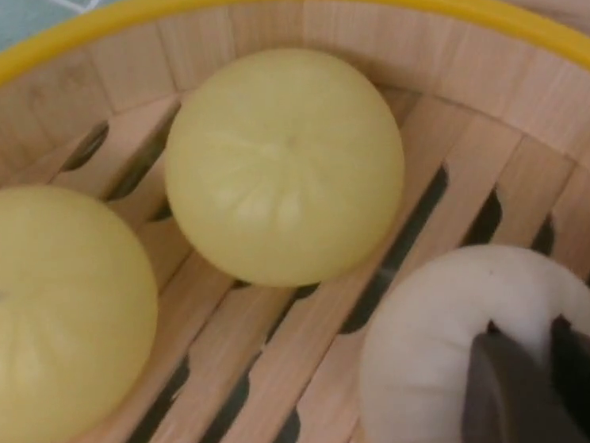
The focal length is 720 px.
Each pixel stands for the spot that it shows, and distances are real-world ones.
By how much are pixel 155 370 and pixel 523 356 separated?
9.4 centimetres

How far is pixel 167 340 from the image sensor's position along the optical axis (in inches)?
6.72

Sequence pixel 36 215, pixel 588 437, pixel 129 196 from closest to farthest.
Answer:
pixel 588 437, pixel 36 215, pixel 129 196

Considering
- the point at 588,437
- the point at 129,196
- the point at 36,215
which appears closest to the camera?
the point at 588,437

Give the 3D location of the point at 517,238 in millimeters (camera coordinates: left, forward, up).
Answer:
(-54, 180, -4)

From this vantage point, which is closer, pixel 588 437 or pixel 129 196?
pixel 588 437

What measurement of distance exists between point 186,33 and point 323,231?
2.57 inches

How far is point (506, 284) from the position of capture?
120 millimetres

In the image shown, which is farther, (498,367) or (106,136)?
(106,136)

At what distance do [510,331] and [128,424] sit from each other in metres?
0.092

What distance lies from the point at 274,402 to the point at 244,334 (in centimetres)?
1.7

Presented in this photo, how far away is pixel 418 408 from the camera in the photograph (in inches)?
4.87

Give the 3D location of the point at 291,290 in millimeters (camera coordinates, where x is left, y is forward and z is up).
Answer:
(1, 175, -17)

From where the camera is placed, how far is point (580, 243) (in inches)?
7.00

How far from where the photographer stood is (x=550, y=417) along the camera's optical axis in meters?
0.089

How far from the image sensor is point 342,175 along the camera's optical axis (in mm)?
155

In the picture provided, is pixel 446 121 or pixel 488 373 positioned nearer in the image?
pixel 488 373

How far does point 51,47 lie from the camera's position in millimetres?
167

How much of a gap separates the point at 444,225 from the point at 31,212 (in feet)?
0.324

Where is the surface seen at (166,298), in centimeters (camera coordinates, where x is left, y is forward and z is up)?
(3.2, 17.5, -1.9)

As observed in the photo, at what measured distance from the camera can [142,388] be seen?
167 millimetres

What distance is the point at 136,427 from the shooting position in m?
0.166
